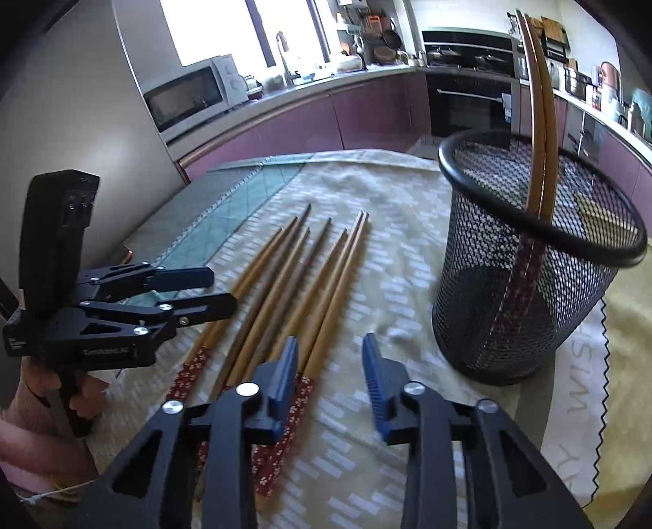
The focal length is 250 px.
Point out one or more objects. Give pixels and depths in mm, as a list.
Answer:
- microwave (192,93): 582 mm

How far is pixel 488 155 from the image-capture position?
3.33 inches

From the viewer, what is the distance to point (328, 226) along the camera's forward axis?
216 mm

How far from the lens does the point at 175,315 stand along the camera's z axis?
4.86 inches

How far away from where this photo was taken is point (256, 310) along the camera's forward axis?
0.17 metres

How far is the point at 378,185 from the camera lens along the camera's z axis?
0.24 metres

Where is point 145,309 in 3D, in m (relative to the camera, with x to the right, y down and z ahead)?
(-0.102, 0.015, 0.113)

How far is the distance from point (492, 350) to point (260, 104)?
84.8 cm

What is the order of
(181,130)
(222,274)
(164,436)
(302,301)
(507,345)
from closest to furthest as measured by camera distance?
(164,436), (507,345), (302,301), (222,274), (181,130)

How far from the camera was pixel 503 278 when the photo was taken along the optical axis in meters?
0.07

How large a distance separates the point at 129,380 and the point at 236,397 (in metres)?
0.17

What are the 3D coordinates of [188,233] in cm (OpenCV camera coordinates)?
(-17.8, -6.2, 28.2)

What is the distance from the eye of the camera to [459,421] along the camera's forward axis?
0.06m

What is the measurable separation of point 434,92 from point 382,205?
222.5cm

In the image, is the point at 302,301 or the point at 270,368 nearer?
the point at 270,368

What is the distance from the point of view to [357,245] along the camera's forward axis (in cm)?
19.0

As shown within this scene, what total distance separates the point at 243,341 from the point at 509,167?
0.592ft

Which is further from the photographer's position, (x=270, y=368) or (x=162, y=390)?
(x=162, y=390)
